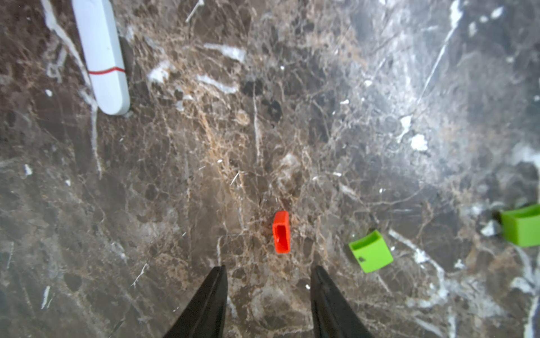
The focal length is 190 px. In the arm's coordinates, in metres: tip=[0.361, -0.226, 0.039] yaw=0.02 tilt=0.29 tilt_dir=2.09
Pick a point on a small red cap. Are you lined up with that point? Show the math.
Small red cap: at (281, 233)
Going straight down, the gripper lands at: (272, 248)
Error right in the picture ≈ 0.006 m
Error up in the picture ≈ 0.009 m
Picture right, in the arm's axes = (cos(yaw), sin(yaw)) = (cos(0.02), sin(0.02)) = (1.000, 0.020)
Picture up, in the arm's axes = (-sin(yaw), cos(yaw)) = (-0.020, 1.000)
Move = error right × picture right + error up × picture up = 0.006 × (1.000, 0.020) + 0.009 × (-0.020, 1.000) = (0.006, 0.009) m
Target = tip + move = (0.361, -0.226) + (0.006, 0.009) = (0.367, -0.217) m
Length of the move = √(0.006² + 0.009²) = 0.011 m
Lined up (within 0.02 m)? 0.011 < 0.02, so yes
